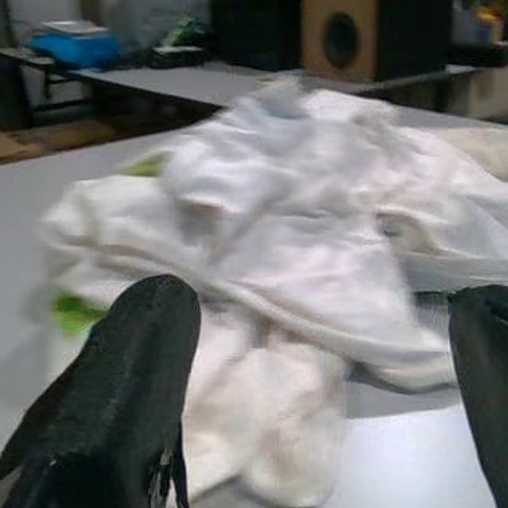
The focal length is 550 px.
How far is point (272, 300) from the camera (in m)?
0.30
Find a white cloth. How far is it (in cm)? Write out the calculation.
Location: (305, 211)
Edge pixels: (185, 131), (403, 387)
Apparent span = √((403 - 185)² + (387 - 131)²) = 336 px
True span ≈ 20.6 cm
Distance = focal length × true span / apparent span = 550 × 20.6 / 336 = 33.7 cm
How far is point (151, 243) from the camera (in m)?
0.31
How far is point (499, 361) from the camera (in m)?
0.08
